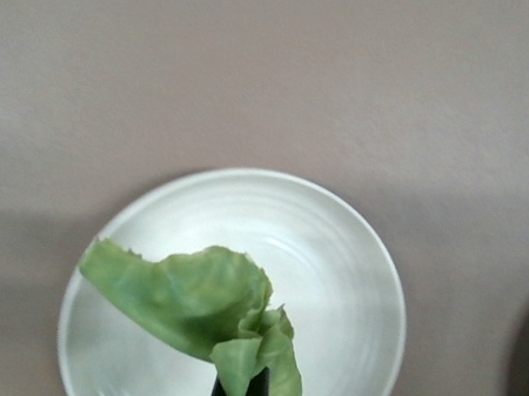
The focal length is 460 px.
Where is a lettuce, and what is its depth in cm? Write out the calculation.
Pixel: (201, 302)
Edges: (177, 349), (251, 261)
Apparent size = sqrt((251 - 177)^2 + (349 - 261)^2) = 115 px
Real size ≈ 4.0 cm
Depth = focal length * real size / apparent size = 460 * 4.0 / 115 = 16.0 cm
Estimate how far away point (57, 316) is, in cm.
26.4
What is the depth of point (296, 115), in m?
0.272
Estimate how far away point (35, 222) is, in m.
0.253
